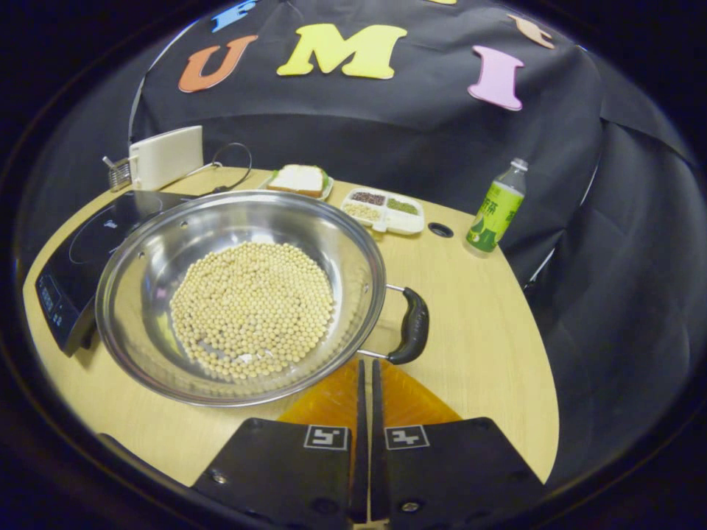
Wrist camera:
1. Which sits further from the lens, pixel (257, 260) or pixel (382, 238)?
pixel (382, 238)
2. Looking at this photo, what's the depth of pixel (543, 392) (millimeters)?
I'd estimate 172 mm.
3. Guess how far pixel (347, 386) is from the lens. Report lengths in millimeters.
Maybe 110 mm.
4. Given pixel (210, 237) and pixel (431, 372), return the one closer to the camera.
Pixel (431, 372) is nearer the lens.
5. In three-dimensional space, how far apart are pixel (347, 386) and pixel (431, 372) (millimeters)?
Somewhere around 127 mm.
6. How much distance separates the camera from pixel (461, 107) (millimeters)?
464 mm, roughly.
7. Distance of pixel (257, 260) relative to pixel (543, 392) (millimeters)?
My estimate is 387 mm.
